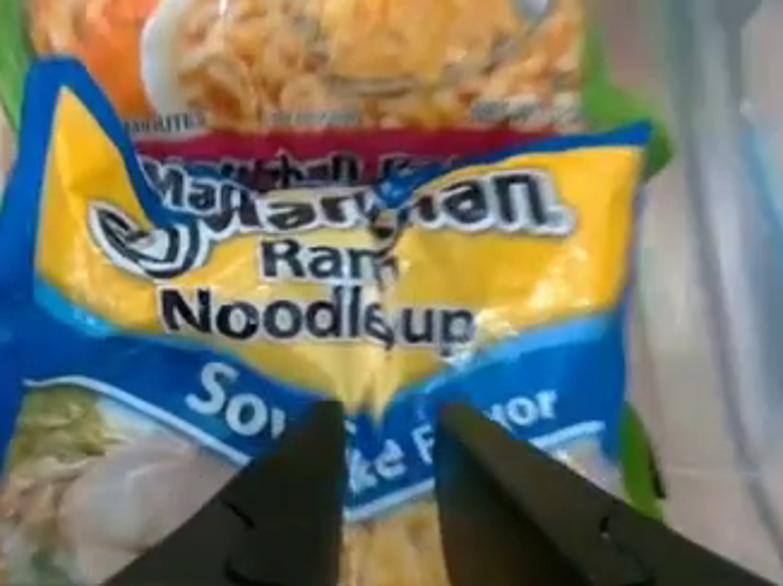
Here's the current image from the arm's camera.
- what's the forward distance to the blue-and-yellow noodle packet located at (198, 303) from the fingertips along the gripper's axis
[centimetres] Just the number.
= 2.6
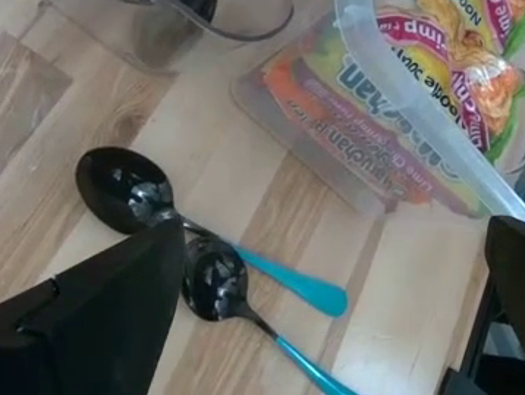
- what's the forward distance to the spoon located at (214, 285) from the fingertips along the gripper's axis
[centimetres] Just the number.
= 12.9
